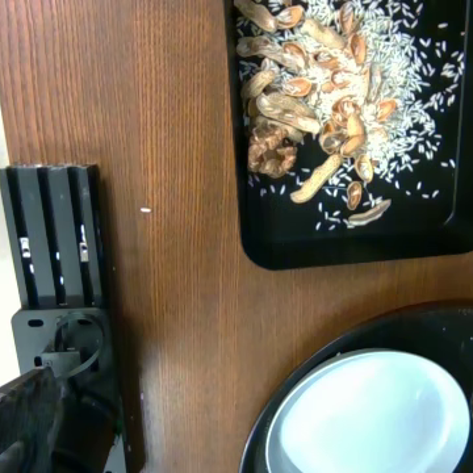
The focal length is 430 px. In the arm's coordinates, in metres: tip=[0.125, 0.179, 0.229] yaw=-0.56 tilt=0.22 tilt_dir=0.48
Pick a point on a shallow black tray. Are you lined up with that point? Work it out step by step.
Shallow black tray: at (443, 225)
Where the gripper would land: (233, 200)
Gap right in the picture ≈ 0.171 m
Gap up in the picture ≈ -0.021 m
Picture right, in the arm's axes = (cos(yaw), sin(yaw)) = (cos(-0.56), sin(-0.56)) = (0.847, -0.531)
Picture up, in the arm's axes = (-sin(yaw), cos(yaw)) = (0.531, 0.847)
Move = gap right × picture right + gap up × picture up = 0.171 × (0.847, -0.531) + (-0.021) × (0.531, 0.847) = (0.134, -0.109) m
Goal = tip + move = (0.125, 0.179) + (0.134, -0.109) = (0.259, 0.070) m
Length of the move = √(0.134² + (-0.109)²) = 0.173 m
Lined up (within 0.02 m)? 0.173 ≥ 0.02, so no
